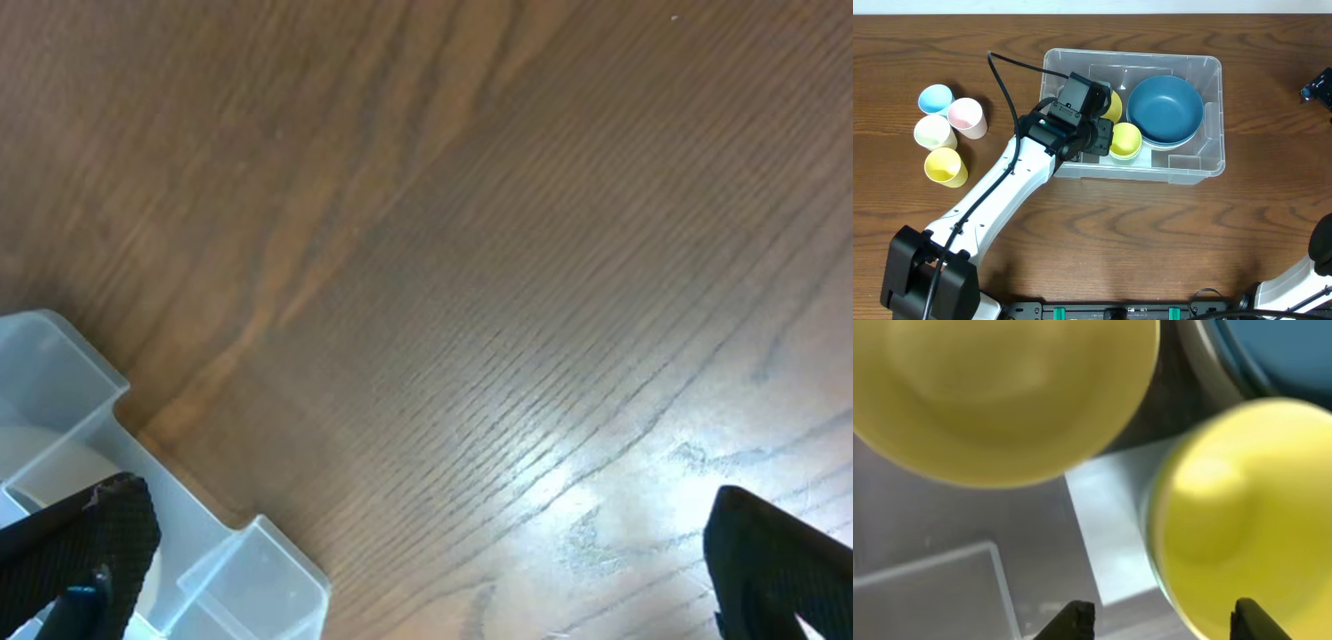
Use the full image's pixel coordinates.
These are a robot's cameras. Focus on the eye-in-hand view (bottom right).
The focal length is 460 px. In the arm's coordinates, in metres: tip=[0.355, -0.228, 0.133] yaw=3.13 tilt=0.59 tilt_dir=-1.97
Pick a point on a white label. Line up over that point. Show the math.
White label: at (1107, 529)
Spot straight below the gripper: (1080, 550)
Error right in the picture ~ 0.013 m
Error up in the picture ~ 0.010 m
Picture right, in the arm's axes = (cos(yaw), sin(yaw)) = (cos(3.13), sin(3.13)) = (-1.000, 0.012)
Picture up, in the arm's axes = (-sin(yaw), cos(yaw)) = (-0.012, -1.000)
Move = error right * picture right + error up * picture up = 0.013 * (-1.000, 0.012) + 0.010 * (-0.012, -1.000) = (-0.013, -0.010) m
Target = tip + move = (0.355, -0.228) + (-0.013, -0.010) = (0.342, -0.238) m
Distance to move = sqrt((-0.013)**2 + (-0.010)**2) = 0.016 m
Lined up to begin with (within 0.02 m)? 0.016 < 0.02, so yes
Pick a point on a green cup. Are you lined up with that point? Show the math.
Green cup: at (1277, 531)
Spot straight below the gripper: (1080, 550)
Error right in the picture ~ 0.076 m
Error up in the picture ~ 0.013 m
Picture right, in the arm's axes = (cos(yaw), sin(yaw)) = (cos(3.13), sin(3.13)) = (-1.000, 0.012)
Picture up, in the arm's axes = (-sin(yaw), cos(yaw)) = (-0.012, -1.000)
Move = error right * picture right + error up * picture up = 0.076 * (-1.000, 0.012) + 0.013 * (-0.012, -1.000) = (-0.076, -0.012) m
Target = tip + move = (0.355, -0.228) + (-0.076, -0.012) = (0.279, -0.240) m
Distance to move = sqrt((-0.076)**2 + (-0.012)**2) = 0.077 m
Lined up (within 0.02 m)? 0.077 >= 0.02, so no
